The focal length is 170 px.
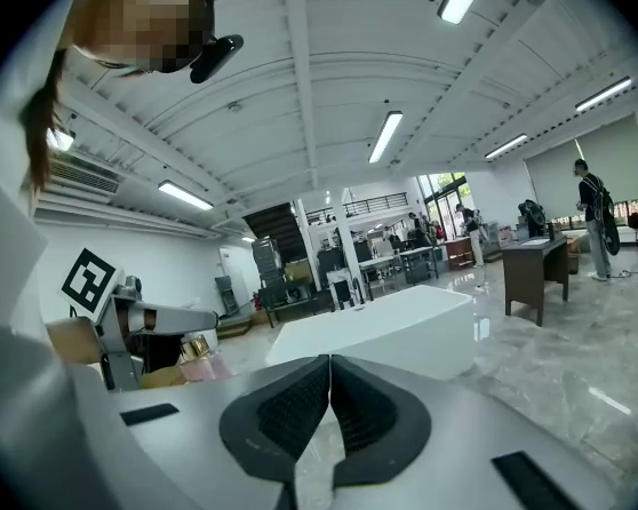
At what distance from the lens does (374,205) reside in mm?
5632

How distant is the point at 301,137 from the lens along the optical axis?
2.36 m

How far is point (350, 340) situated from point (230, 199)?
121.84 inches

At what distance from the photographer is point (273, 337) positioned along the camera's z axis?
2.88m

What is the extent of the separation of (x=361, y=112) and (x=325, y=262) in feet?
9.95

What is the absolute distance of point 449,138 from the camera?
8.850 ft

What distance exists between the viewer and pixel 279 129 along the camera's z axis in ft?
6.86

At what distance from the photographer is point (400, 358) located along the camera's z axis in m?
0.89

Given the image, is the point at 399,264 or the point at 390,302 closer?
the point at 390,302

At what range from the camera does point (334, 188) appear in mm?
3929

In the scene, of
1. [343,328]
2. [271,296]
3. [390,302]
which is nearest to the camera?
[343,328]

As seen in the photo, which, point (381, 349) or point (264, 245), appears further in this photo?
point (264, 245)

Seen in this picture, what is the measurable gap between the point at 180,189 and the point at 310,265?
2.98 meters

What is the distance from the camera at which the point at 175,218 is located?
327.2 centimetres

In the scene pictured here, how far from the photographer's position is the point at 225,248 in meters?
5.34

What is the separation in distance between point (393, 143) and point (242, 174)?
286.0 centimetres

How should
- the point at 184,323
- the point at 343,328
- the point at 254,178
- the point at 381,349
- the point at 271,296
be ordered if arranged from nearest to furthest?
1. the point at 184,323
2. the point at 381,349
3. the point at 343,328
4. the point at 254,178
5. the point at 271,296

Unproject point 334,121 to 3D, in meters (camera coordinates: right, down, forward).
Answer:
(0.192, -1.901, 2.148)

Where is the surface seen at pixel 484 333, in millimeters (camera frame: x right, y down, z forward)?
(1625, 745, 1167)

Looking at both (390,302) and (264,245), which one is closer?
(390,302)

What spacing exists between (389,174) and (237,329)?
5.18 meters

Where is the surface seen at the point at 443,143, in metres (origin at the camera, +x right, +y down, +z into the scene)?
(2.612, -2.480, 2.886)

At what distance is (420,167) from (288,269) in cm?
422.9
